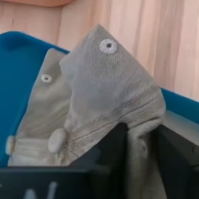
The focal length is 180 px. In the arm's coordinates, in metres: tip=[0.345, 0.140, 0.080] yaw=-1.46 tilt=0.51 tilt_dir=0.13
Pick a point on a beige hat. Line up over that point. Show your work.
Beige hat: at (106, 83)
Where the gripper would land: (140, 132)
Gap right in the image ~ -0.020 m
Gap up in the image ~ 0.027 m
Image right, in the arm's axes = (cos(yaw), sin(yaw)) = (cos(-1.46), sin(-1.46)) = (0.111, -0.994)
Image up, in the arm's axes = (-sin(yaw), cos(yaw)) = (0.994, 0.111)
Move = gap right * image right + gap up * image up = -0.020 * (0.111, -0.994) + 0.027 * (0.994, 0.111) = (0.025, 0.023) m
Goal = tip + move = (0.345, 0.140) + (0.025, 0.023) = (0.370, 0.163) m
Distance to move = sqrt(0.025**2 + 0.023**2) = 0.034 m
Lined up before the move (within 0.02 m)? 0.034 >= 0.02, so no
